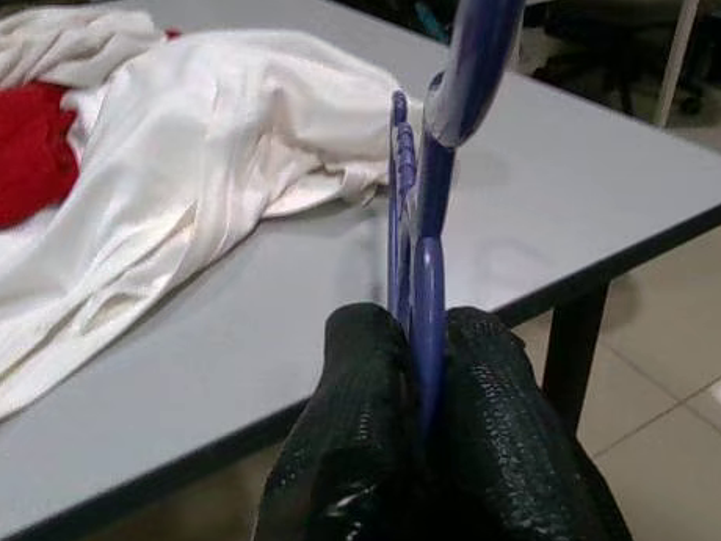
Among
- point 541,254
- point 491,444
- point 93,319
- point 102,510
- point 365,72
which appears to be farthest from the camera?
point 365,72

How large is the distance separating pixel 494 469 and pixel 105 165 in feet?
1.007

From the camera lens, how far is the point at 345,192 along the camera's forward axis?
1.123ft

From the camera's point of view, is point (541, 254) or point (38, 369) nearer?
point (38, 369)

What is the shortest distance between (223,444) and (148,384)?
0.138 ft

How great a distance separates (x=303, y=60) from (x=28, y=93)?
0.173m

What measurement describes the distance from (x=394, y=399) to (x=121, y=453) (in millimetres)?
187

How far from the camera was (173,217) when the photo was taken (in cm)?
31.0

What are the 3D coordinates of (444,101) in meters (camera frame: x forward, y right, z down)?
(0.065, 0.009, -0.017)

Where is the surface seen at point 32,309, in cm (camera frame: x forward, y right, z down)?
(27.4, -14.2, 1.7)

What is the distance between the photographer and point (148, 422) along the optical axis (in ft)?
0.775

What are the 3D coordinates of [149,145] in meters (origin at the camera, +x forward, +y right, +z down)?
(0.335, -0.111, -0.066)

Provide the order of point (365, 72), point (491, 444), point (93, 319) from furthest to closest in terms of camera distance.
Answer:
1. point (365, 72)
2. point (93, 319)
3. point (491, 444)

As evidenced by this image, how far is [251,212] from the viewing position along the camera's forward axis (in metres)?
0.325

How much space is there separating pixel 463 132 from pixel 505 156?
0.345 metres

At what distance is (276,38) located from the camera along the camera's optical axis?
1.360 feet

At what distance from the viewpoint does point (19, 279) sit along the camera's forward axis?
0.929ft

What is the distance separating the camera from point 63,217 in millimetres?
304

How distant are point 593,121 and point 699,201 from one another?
0.112m

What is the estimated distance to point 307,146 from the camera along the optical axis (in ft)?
1.156

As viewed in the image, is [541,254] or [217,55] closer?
[541,254]

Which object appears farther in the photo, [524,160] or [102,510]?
[524,160]

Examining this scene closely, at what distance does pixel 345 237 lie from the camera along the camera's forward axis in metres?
0.327
